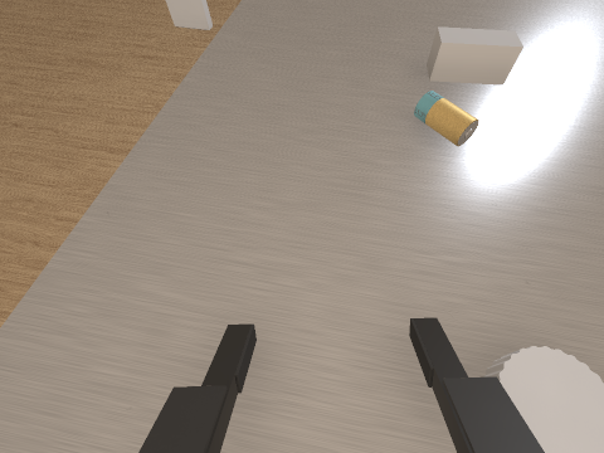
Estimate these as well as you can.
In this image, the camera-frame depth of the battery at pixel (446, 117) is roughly 25.6 cm.
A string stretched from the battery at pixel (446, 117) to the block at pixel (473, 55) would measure 9.5 cm.
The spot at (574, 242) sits 21.1 cm from the camera.
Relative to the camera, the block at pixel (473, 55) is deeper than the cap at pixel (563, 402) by 15.2 cm.
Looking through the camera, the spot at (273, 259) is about 21.6 cm away.
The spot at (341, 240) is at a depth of 22.1 cm.
